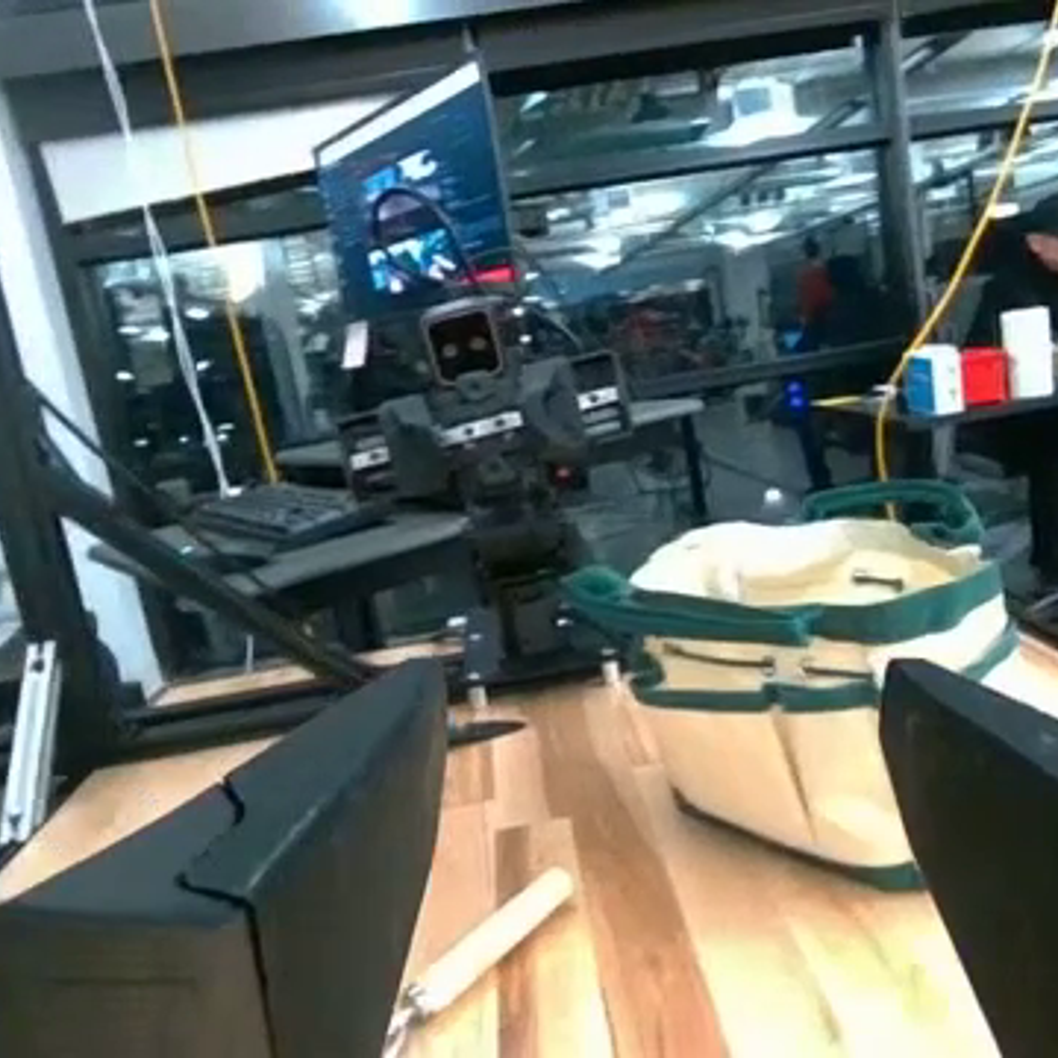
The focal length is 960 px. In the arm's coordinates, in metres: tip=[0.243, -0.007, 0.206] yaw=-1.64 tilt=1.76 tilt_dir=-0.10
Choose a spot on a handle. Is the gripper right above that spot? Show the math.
Handle: at (524, 912)
Going straight down, the gripper lands: below the picture
Error right in the picture ≈ -0.077 m
Error up in the picture ≈ 0.304 m
Picture right, in the arm's axes = (cos(yaw), sin(yaw)) = (cos(-1.64), sin(-1.64)) = (-0.069, -0.998)
Picture up, in the arm's axes = (-sin(yaw), cos(yaw)) = (0.998, -0.069)
Move = error right × picture right + error up × picture up = -0.077 × (-0.069, -0.998) + 0.304 × (0.998, -0.069) = (0.309, 0.056) m
New position = tip + move = (0.243, -0.007) + (0.309, 0.056) = (0.552, 0.049) m
Length of the move = √(0.309² + 0.056²) = 0.314 m
Lined up (within 0.02 m)? 0.314 ≥ 0.02, so no
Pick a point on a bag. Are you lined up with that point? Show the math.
Bag: at (771, 612)
Going straight down, the gripper lands: below the picture
Error right in the picture ≈ 0.057 m
Error up in the picture ≈ 0.315 m
Picture right, in the arm's axes = (cos(yaw), sin(yaw)) = (cos(-1.64), sin(-1.64)) = (-0.069, -0.998)
Picture up, in the arm's axes = (-sin(yaw), cos(yaw)) = (0.998, -0.069)
Move = error right × picture right + error up × picture up = 0.057 × (-0.069, -0.998) + 0.315 × (0.998, -0.069) = (0.310, -0.079) m
New position = tip + move = (0.243, -0.007) + (0.310, -0.079) = (0.553, -0.086) m
Length of the move = √(0.310² + (-0.079)²) = 0.320 m
Lined up (within 0.02 m)? 0.320 ≥ 0.02, so no
